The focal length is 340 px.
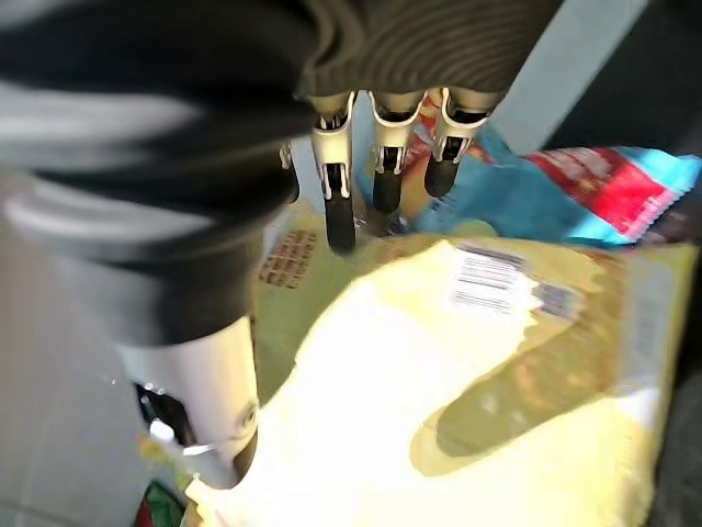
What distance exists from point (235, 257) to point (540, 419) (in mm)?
129

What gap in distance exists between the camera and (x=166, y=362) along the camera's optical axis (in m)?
0.06

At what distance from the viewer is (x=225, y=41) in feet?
0.14

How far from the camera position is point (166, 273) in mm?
54

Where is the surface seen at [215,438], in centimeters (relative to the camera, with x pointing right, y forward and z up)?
(-2.7, 7.8, -3.6)

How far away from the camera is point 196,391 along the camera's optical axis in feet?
0.23

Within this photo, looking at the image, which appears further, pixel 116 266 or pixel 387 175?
pixel 387 175

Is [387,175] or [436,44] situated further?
[387,175]

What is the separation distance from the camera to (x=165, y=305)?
5.7 centimetres

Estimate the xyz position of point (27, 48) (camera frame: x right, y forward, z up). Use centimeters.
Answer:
(-3.3, 3.6, 2.5)

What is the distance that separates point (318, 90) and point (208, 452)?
0.281 ft

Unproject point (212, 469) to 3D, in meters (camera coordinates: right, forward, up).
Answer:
(-0.029, 0.084, -0.046)

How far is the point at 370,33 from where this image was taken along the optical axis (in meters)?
0.06

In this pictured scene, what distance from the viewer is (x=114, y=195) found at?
4.7 centimetres

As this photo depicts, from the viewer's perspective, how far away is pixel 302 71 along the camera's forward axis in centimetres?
5.5

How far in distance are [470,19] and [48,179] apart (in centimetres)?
7.4

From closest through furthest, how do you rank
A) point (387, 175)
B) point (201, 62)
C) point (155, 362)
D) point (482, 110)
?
point (201, 62), point (155, 362), point (482, 110), point (387, 175)

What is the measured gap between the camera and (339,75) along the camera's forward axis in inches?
2.85

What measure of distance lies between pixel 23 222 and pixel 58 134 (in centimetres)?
1.5

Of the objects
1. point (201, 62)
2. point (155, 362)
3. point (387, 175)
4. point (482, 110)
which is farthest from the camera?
point (387, 175)

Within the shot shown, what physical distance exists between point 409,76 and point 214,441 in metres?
0.09

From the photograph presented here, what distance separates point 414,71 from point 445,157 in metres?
0.09

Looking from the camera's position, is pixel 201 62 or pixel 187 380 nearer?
pixel 201 62
